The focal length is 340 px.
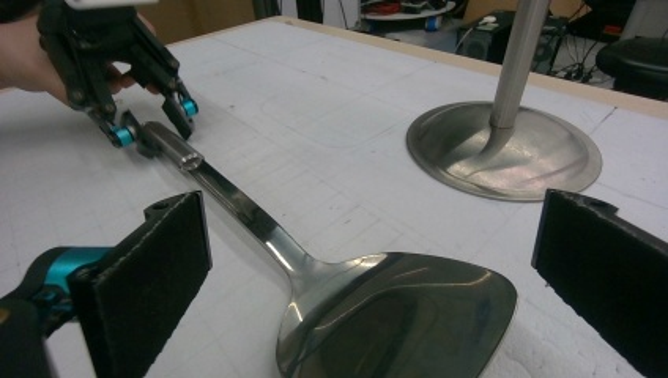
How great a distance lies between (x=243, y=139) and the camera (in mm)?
321

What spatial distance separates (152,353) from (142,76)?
31.3 centimetres

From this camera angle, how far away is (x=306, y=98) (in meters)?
0.382

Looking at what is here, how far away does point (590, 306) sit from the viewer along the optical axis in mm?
78

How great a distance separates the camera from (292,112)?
0.358 metres

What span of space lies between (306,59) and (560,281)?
1.507ft

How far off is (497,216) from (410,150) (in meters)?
0.091

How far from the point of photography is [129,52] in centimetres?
29.6

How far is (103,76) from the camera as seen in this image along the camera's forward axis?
0.919ft

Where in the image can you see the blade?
(394, 314)

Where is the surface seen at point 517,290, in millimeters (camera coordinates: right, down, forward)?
(95, 53, 177)

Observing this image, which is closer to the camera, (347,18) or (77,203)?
(77,203)

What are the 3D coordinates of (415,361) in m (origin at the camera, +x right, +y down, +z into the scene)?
(0.035, 0.075, 0.148)

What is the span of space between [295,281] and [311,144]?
0.147 metres

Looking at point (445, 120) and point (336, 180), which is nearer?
point (336, 180)

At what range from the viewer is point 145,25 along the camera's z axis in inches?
11.86

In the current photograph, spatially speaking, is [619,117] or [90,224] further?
[619,117]

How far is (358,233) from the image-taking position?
217 millimetres
